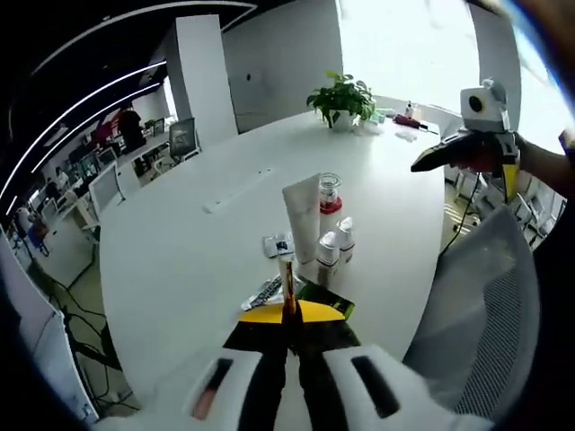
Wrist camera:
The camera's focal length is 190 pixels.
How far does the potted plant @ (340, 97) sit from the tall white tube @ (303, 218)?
88.1 centimeters
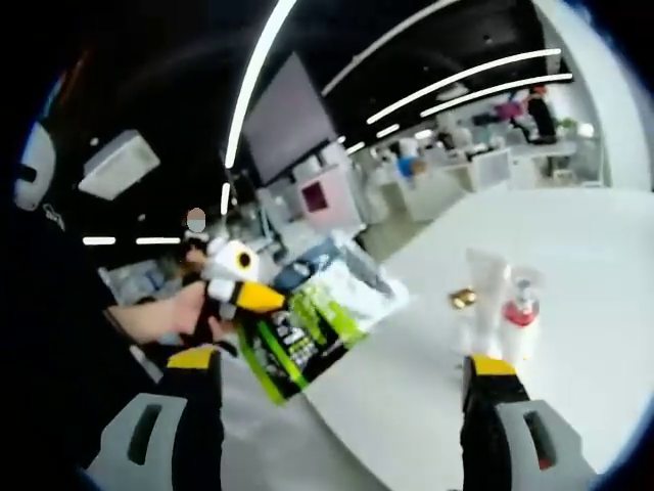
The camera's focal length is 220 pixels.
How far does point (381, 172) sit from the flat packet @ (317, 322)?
335.9 centimeters
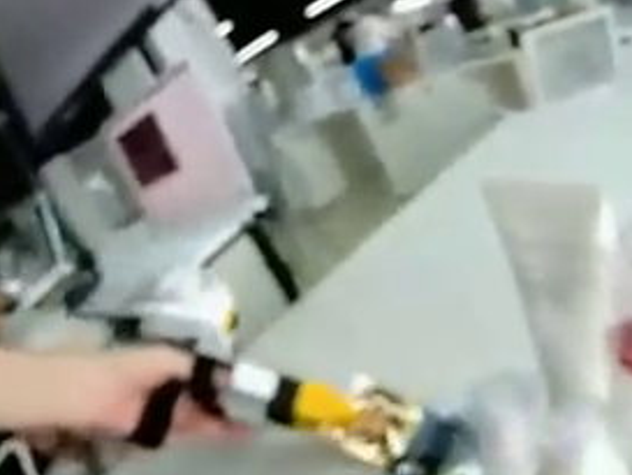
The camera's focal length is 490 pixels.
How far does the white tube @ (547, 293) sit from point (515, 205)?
3.8 centimeters
